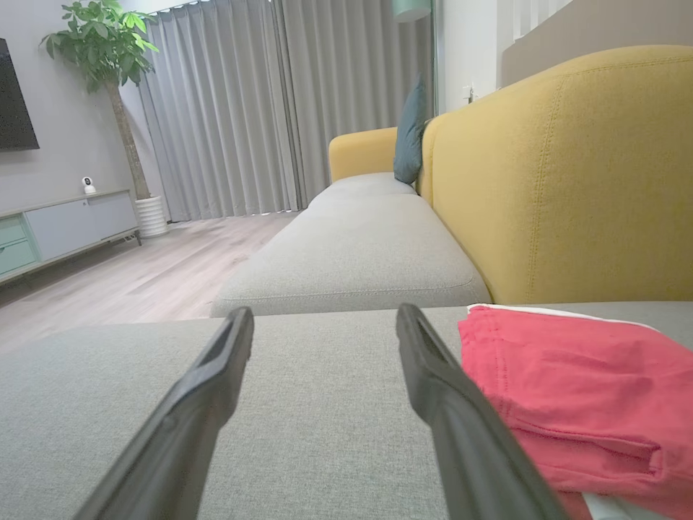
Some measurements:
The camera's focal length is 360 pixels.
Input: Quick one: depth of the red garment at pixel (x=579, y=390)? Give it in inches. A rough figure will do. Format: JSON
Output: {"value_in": 8}
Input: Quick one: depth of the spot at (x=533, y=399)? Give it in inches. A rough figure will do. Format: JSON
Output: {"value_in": 8}
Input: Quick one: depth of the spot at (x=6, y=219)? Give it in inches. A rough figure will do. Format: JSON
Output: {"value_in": 74}
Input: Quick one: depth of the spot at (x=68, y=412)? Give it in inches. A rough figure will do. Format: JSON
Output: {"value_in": 12}
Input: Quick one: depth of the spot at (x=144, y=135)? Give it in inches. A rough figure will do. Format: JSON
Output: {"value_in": 145}
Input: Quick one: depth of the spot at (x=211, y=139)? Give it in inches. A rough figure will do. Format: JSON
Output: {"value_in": 149}
